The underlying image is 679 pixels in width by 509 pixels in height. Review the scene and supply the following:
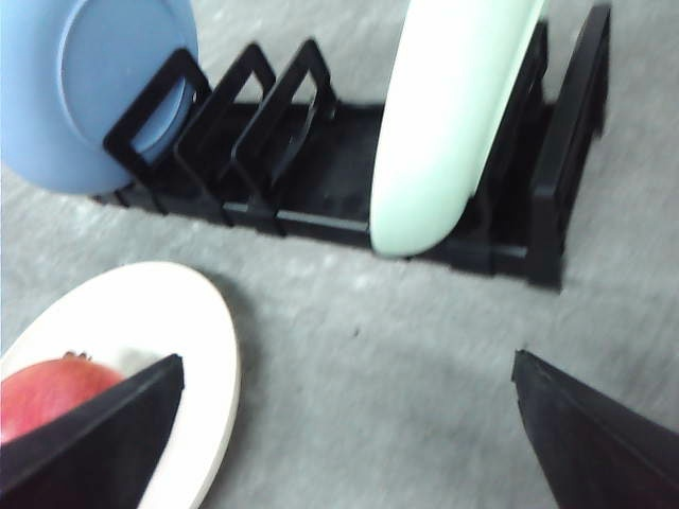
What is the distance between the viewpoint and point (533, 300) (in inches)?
9.43

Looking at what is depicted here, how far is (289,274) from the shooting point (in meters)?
0.308

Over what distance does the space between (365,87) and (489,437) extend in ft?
0.912

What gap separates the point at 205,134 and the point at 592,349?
253 millimetres

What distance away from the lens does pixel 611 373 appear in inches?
8.25

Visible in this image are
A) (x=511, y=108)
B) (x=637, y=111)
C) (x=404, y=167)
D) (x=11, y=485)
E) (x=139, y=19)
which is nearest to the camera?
(x=11, y=485)

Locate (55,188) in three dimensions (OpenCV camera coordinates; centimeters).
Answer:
(-20.3, -4.5, 33.3)

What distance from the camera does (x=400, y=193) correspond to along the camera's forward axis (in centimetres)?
15.8

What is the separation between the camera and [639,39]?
0.306 m

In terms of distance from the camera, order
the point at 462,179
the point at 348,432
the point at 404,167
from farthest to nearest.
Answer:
the point at 348,432
the point at 462,179
the point at 404,167

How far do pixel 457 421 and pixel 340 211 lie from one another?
0.496 ft

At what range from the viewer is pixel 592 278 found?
9.25 inches

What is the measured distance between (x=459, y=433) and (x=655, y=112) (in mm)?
210

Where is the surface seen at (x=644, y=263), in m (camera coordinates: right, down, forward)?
(0.141, 0.005, 0.230)

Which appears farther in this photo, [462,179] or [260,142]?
[260,142]

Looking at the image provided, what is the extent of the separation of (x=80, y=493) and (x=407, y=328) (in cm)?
19.4

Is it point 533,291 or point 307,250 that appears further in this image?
point 307,250

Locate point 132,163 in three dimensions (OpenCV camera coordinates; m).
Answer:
(-0.159, -0.066, 0.354)

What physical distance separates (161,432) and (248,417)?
168 millimetres

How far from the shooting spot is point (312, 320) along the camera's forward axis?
0.927 feet

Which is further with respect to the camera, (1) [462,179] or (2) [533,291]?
(2) [533,291]

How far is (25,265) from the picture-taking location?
1.393 ft

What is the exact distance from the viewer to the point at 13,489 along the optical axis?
6.8cm
